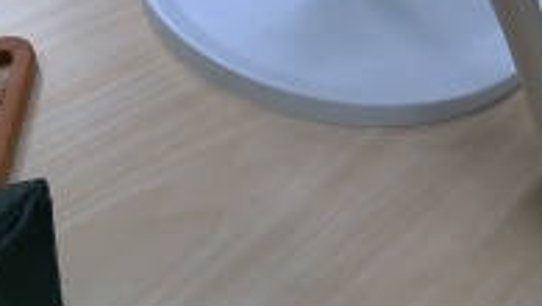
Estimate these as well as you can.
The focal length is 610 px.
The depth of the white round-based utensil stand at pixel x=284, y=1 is 11 inches.
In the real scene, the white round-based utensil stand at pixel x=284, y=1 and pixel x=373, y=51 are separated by 2 inches, point to point.
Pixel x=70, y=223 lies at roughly 8 inches from the camera.
